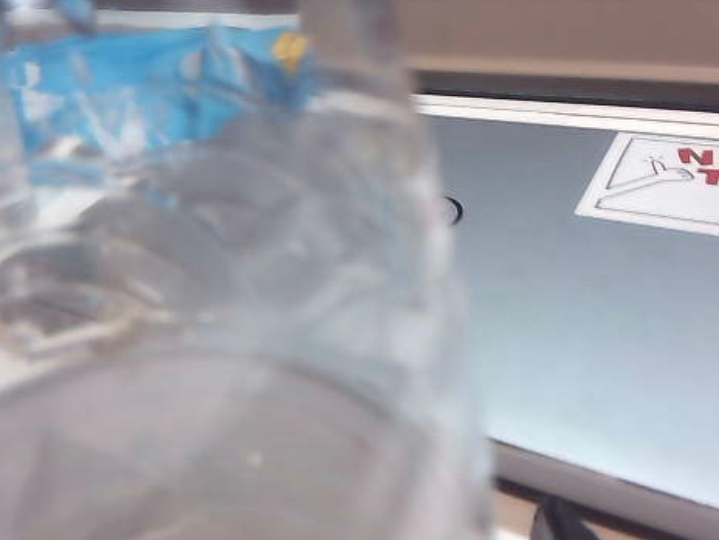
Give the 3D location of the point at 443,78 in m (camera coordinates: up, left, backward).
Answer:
(0.148, -0.065, -0.541)

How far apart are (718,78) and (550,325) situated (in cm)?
32.6

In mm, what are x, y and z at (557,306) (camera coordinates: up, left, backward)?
(-13, -68, -247)

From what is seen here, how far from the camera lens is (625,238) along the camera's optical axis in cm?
27.8

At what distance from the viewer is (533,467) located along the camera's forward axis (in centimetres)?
19.8

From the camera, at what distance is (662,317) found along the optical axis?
0.776 ft

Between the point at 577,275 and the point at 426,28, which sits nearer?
the point at 577,275

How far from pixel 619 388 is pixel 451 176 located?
153 millimetres

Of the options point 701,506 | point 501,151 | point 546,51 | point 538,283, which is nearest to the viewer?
point 701,506

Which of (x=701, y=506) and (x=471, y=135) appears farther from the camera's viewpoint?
(x=471, y=135)

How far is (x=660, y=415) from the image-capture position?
0.202m

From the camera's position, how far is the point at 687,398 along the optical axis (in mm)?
206

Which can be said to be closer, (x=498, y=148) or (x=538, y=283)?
(x=538, y=283)

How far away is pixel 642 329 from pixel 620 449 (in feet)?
0.174

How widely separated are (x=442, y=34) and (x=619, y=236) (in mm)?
322

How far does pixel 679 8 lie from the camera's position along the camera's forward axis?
46.9cm

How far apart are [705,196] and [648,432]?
5.60 inches

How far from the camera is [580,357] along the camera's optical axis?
0.224m

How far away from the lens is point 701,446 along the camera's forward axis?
19.2cm

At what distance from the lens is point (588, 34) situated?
0.503m

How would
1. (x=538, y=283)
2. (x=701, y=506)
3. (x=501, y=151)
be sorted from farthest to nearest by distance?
(x=501, y=151) > (x=538, y=283) > (x=701, y=506)

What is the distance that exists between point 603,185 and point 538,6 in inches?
9.71

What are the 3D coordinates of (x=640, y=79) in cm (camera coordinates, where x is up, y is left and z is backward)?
(13.1, -19.4, -49.0)
